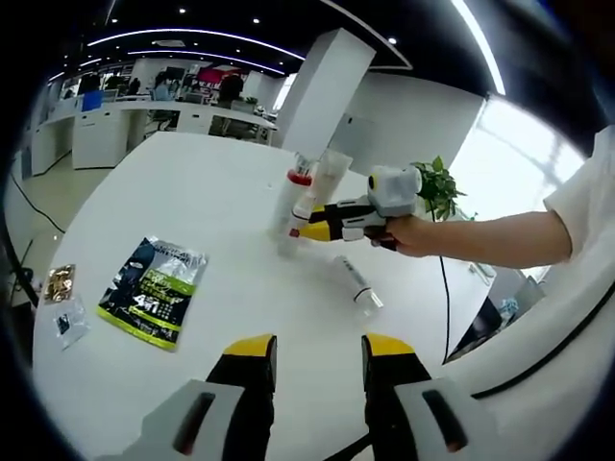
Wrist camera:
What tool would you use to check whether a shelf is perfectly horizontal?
A spirit level
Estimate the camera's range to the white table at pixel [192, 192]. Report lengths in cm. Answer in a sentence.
Measured from the camera, the white table at pixel [192, 192] is 38.2 cm away.
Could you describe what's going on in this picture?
A person's arm reaches in from the right, holding a grey and black gripper tool with yellow tips near a white bottle on a white table. A shiny black and green packet, a small white tube and a couple of little packets are also on the table. Behind it is a bright office with desks, some people and a dark ceiling with strips of light.
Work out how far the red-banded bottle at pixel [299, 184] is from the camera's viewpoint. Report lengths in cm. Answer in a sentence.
Measured from the camera, the red-banded bottle at pixel [299, 184] is 31.5 cm away.
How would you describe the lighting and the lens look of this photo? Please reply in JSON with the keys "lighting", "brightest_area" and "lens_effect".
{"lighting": "bright indoor light", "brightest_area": "window on the right", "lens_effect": "wide-angle fisheye distortion with dark corners"}
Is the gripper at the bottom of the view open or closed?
Open
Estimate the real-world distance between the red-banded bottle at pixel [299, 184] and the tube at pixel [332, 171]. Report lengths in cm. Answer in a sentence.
The red-banded bottle at pixel [299, 184] and the tube at pixel [332, 171] are 6.3 cm apart.
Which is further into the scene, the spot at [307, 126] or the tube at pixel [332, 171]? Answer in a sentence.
Between the spot at [307, 126] and the tube at pixel [332, 171], the one lying at greater depth is the spot at [307, 126].
